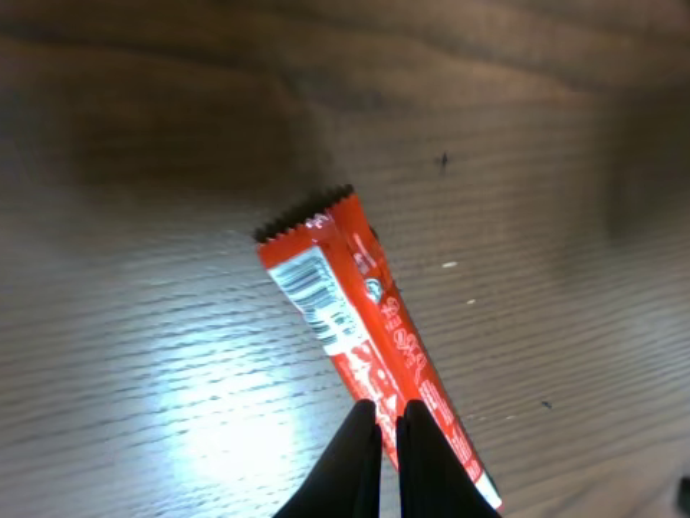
pixel (597, 347) depth from viewpoint (m):
0.193
farther target (pixel (289, 169), pixel (558, 115)):
pixel (558, 115)
pixel (574, 380) or pixel (302, 287) farther away:
pixel (574, 380)
pixel (134, 327) distance to camera (m):
0.135
depth reading for pixel (111, 475) (m):
0.145
Euclidean distance pixel (558, 115) to pixel (111, 475) (m):
0.184
pixel (574, 380) / pixel (134, 327) distance (m):
0.172
